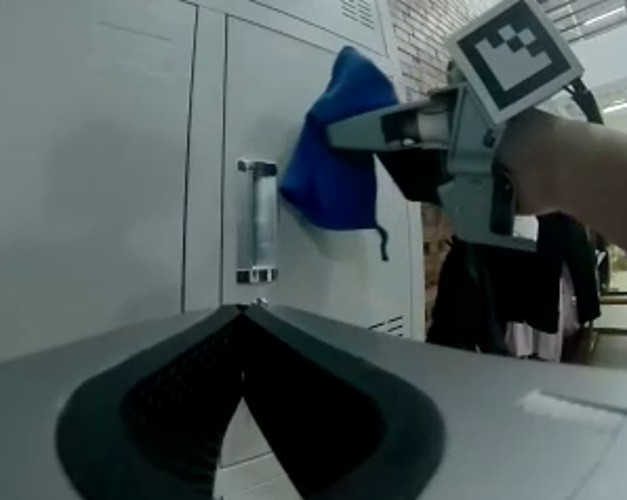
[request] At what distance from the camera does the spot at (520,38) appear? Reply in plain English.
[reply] The spot at (520,38) sits about 15.0 cm away.
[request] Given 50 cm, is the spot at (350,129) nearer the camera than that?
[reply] yes
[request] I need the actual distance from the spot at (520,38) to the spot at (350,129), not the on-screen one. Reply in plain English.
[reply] Close to 13.4 cm.
